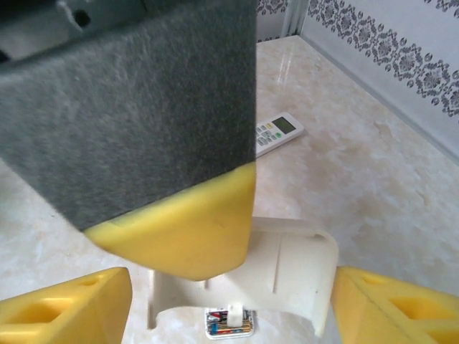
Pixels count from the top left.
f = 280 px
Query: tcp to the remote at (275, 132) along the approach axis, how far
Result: approx. 40.1 centimetres
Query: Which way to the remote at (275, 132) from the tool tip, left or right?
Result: right
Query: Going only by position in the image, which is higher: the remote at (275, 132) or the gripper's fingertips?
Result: the remote at (275, 132)
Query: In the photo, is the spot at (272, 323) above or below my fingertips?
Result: below
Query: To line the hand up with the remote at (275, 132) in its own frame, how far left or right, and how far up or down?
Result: 7.9 centimetres to the right and 7.3 centimetres down
